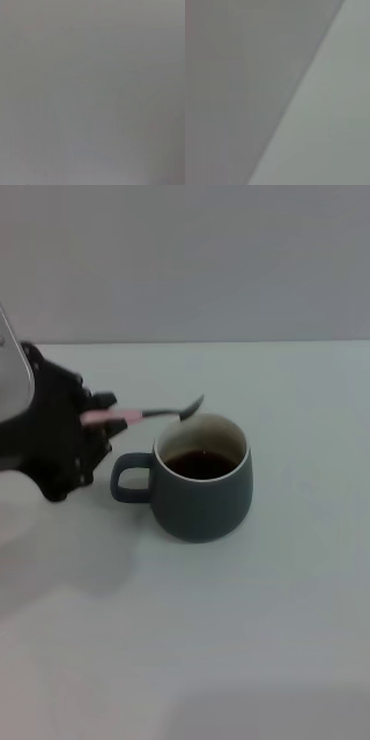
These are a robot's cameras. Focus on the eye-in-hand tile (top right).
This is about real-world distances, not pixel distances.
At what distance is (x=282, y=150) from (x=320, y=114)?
6.3 cm

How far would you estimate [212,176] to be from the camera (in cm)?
53.4

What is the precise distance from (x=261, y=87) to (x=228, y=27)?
0.093 m

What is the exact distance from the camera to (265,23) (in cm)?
60.0

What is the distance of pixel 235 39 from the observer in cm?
55.5

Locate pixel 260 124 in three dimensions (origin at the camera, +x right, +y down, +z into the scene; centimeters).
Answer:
(-2.1, 3.9, 60.1)

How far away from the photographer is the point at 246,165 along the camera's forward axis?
58.1 cm

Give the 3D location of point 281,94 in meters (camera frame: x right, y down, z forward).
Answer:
(0.005, 0.003, 0.633)

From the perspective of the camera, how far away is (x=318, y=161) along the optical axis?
1.777 ft

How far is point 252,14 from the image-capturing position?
57.7 centimetres

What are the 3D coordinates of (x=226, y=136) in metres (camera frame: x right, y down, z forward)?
(-0.058, 0.049, 0.550)

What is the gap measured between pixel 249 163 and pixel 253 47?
0.456 ft

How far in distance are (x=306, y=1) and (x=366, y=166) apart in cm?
26.9

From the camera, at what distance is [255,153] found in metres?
0.594

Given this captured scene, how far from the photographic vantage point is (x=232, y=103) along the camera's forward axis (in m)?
0.557

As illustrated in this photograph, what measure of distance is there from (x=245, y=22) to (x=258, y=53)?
4.4 cm

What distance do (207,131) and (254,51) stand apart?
0.391ft

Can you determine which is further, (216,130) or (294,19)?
(294,19)

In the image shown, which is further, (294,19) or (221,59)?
(294,19)

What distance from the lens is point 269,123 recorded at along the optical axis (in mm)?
614
